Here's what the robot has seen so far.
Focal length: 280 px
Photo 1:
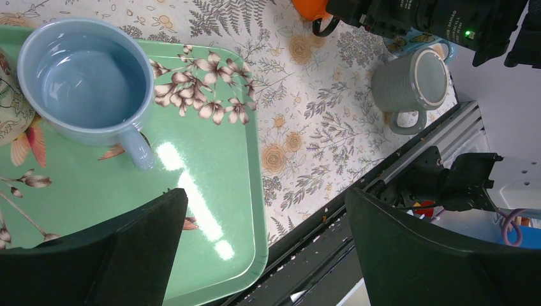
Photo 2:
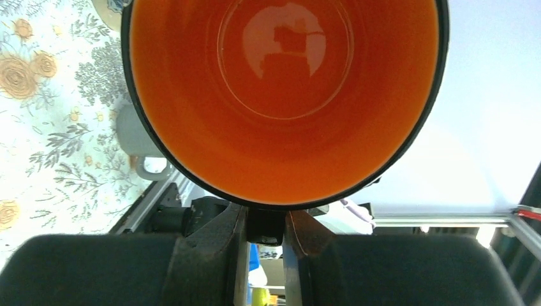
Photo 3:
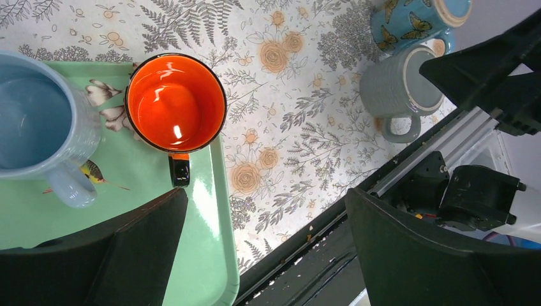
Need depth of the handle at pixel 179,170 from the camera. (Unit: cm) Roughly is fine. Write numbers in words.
Twenty-five centimetres
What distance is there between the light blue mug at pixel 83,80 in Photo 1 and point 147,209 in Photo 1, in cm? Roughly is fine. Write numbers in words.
Twenty-four centimetres
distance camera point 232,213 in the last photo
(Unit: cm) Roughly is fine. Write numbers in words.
Thirty-five centimetres
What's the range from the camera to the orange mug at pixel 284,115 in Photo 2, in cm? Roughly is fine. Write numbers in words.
Fourteen centimetres
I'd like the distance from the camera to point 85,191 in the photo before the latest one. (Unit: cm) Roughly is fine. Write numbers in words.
Thirty-seven centimetres
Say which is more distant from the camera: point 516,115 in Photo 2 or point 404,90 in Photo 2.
Point 516,115 in Photo 2
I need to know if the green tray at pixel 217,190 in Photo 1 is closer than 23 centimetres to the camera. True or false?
False
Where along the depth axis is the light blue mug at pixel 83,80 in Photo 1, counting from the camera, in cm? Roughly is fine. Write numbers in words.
Twenty-eight centimetres
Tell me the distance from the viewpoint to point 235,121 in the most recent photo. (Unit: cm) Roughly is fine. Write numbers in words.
Thirty-six centimetres
